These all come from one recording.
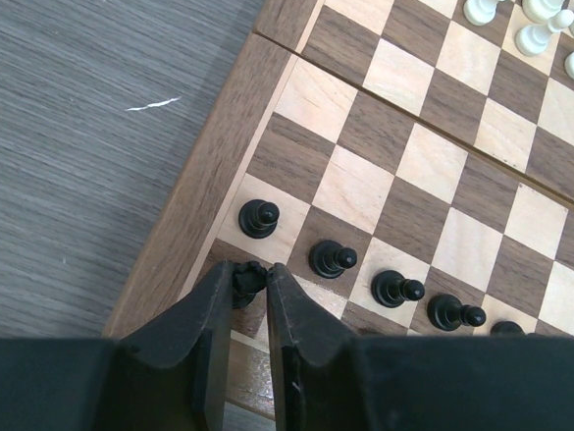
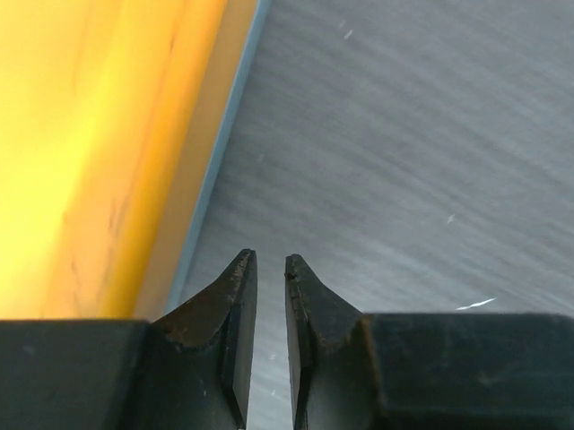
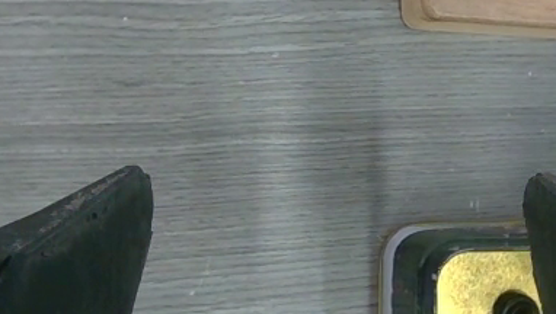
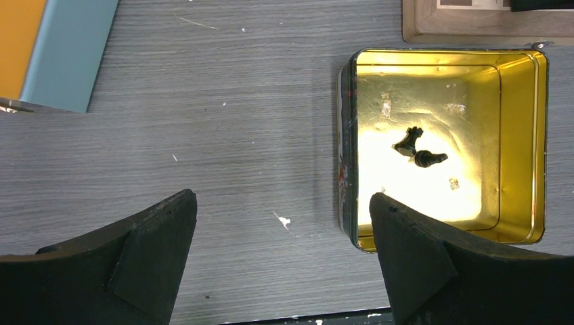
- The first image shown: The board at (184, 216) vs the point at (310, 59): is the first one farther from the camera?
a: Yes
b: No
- b
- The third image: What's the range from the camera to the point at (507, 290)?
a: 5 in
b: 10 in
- b
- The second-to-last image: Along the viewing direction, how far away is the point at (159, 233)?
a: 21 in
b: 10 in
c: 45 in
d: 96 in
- b
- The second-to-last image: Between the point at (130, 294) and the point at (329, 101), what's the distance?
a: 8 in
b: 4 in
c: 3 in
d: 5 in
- d
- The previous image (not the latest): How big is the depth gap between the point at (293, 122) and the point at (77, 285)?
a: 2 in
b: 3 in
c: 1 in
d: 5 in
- d
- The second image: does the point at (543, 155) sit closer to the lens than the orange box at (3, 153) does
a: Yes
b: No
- b
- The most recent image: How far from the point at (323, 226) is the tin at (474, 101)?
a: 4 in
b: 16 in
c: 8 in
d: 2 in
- c
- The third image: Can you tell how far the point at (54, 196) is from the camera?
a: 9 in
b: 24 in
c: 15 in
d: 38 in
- a
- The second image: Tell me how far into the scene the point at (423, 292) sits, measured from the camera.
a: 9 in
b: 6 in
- a
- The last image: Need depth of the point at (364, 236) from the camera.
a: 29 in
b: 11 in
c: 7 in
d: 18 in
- b
